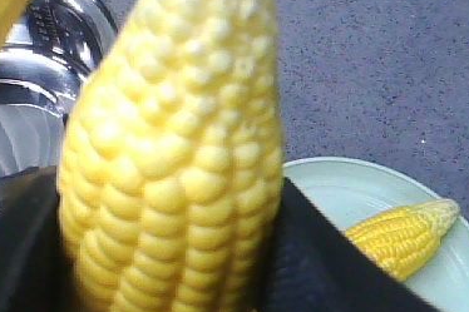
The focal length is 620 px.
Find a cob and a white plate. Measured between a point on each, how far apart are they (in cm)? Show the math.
Cob: pixel (169, 181), depth: about 9.2 cm
White plate: pixel (462, 281), depth: about 41.5 cm
Offset across the image: about 23.4 cm
Depth offset = 41.5 - 9.2 = 32.3 cm
Straight-line distance = sqrt(offset across the image^2 + depth offset^2) = sqrt(23.4^2 + 32.3^2) = 39.9 cm
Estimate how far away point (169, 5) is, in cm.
9.0
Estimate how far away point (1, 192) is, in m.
0.48
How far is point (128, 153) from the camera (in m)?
0.09
